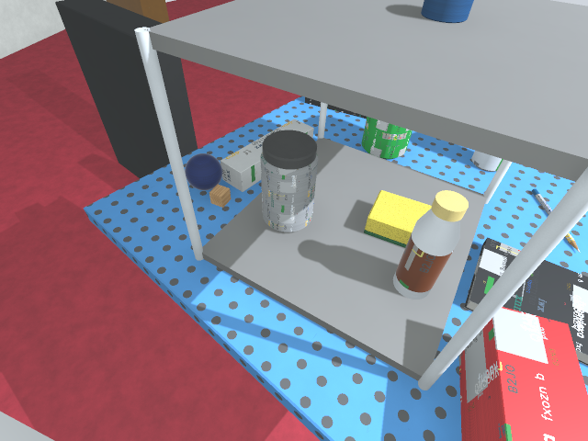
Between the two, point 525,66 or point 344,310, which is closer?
point 525,66

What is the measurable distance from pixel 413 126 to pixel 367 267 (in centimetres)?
26.8

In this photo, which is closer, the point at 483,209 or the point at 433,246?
the point at 433,246

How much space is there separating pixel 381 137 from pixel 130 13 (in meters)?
1.360

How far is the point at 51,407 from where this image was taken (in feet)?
3.771

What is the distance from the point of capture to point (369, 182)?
1.823ft

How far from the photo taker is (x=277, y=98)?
276.5 centimetres

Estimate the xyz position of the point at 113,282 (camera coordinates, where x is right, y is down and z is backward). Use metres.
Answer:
(-0.786, 0.270, -1.500)

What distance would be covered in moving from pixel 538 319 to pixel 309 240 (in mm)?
260

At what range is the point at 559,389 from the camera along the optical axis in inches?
10.65

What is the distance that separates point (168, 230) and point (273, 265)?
0.164 metres

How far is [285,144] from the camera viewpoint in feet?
1.328

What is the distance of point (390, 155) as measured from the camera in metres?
0.612

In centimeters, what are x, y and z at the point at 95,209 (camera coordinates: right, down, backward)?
(-29.3, -1.7, -50.8)

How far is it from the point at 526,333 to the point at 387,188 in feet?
0.953

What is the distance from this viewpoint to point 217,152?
2.037 ft

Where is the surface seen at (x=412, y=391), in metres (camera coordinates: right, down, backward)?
(0.119, 0.171, -0.344)

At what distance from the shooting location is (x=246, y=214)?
0.493 m

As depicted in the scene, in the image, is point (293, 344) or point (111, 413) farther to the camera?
point (111, 413)

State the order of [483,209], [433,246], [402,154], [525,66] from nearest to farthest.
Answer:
[525,66], [433,246], [483,209], [402,154]

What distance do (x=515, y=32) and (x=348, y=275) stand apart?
0.289 metres

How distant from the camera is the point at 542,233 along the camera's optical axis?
18.6 centimetres

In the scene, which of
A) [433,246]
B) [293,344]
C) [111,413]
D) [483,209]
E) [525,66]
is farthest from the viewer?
[111,413]
